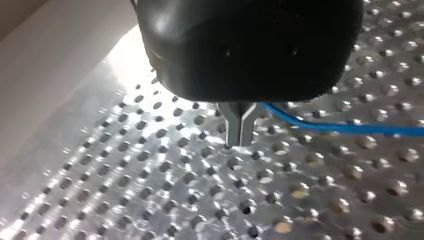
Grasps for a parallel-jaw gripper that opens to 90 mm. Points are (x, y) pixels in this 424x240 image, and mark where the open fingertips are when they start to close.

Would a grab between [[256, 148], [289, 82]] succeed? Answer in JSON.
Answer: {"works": true}

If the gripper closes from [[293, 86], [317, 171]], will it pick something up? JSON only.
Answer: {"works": false, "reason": "slips"}

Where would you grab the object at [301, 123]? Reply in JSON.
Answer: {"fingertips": [[257, 108], [361, 139]]}

